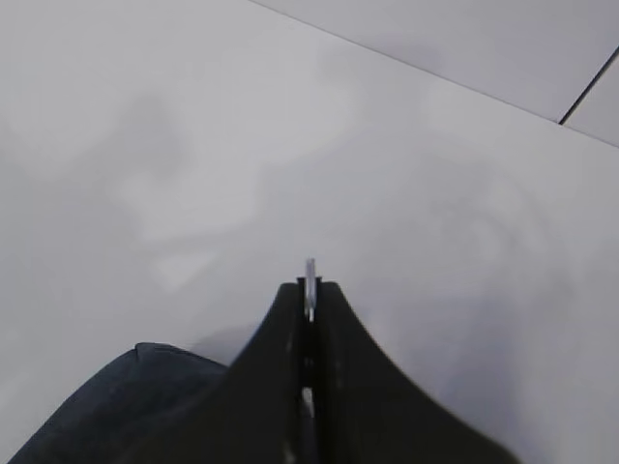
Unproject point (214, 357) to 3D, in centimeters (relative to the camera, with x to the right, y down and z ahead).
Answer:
(-5.9, 8.7, 29.0)

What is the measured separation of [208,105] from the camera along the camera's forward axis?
37.9 cm

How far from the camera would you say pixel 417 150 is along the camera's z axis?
1.194 feet

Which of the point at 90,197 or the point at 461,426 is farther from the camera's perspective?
the point at 90,197

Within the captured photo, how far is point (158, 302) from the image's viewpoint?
30.6cm

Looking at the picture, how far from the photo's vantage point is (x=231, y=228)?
13.03 inches

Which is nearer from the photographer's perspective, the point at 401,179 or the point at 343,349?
the point at 343,349

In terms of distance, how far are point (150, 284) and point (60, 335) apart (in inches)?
2.32

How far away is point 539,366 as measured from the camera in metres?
0.292

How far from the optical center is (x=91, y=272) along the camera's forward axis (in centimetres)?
31.2

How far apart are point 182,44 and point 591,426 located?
15.92 inches

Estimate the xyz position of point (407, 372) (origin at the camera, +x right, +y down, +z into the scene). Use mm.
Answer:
(58, 96, 289)

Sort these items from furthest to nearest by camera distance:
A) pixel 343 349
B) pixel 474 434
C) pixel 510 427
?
pixel 510 427 > pixel 343 349 > pixel 474 434

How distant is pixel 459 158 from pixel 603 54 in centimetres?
11.0

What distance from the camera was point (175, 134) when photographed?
365 mm

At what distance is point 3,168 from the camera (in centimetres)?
34.8

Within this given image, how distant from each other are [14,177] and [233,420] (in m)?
0.350

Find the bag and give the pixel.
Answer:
[106, 405]
